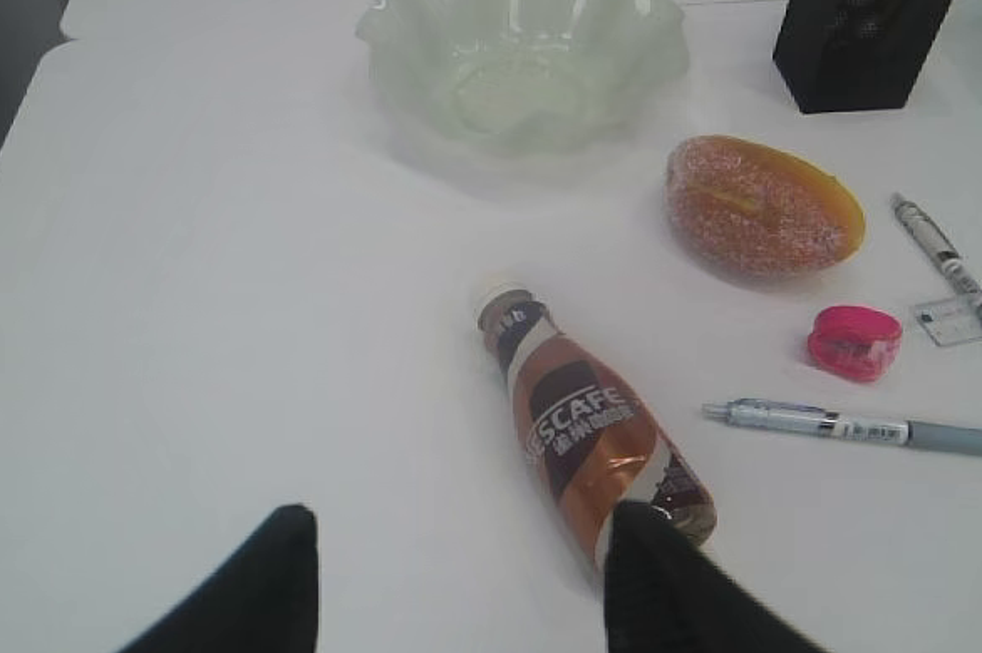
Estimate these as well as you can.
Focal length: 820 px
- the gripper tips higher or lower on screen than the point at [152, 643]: Higher
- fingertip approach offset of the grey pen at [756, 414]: 26.8 cm
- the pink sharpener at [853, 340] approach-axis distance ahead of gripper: 28.6 cm
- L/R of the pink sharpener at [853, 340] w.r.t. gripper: Right
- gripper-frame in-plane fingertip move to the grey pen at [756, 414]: Right 14.8 cm, down 10.5 cm
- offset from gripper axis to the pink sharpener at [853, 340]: Right 19.8 cm, down 7.3 cm
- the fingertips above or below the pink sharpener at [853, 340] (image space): Below
